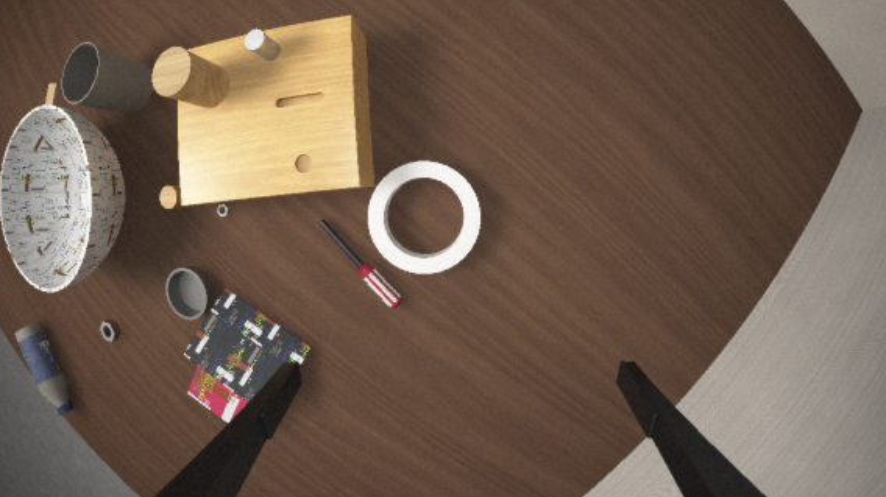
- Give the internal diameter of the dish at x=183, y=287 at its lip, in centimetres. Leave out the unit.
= 5.2
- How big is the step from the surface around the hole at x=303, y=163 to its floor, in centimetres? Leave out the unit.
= 0.6
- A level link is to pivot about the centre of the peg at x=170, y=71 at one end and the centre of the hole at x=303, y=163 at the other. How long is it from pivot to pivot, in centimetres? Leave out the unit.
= 12.5
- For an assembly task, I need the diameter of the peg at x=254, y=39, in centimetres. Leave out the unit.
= 1.8
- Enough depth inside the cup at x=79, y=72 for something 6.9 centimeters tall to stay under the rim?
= yes
